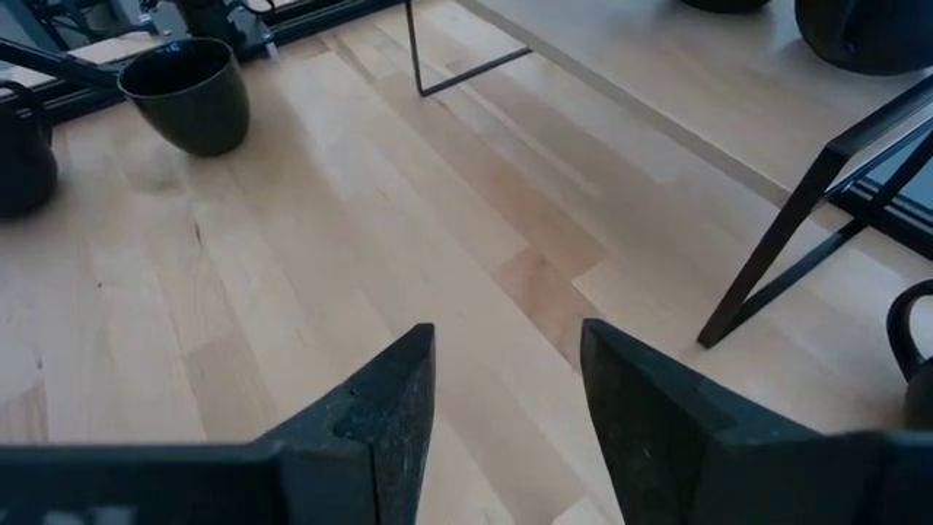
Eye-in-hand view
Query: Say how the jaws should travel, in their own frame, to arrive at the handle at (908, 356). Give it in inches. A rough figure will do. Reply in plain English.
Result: 11 inches to the right, 4 inches down and 7 inches forward, relative to the hand.
